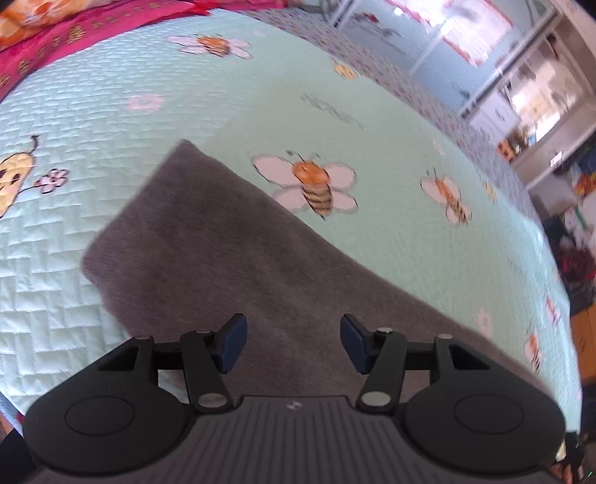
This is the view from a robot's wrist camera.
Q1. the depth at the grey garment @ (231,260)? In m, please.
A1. 0.188 meters

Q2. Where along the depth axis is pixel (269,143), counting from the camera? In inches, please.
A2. 12.5 inches

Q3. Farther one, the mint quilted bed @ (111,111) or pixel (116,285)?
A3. the mint quilted bed @ (111,111)

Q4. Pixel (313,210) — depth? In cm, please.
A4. 29.2 centimeters

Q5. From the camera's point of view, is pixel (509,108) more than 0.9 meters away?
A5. yes

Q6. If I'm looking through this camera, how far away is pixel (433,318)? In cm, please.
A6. 25.7 centimeters

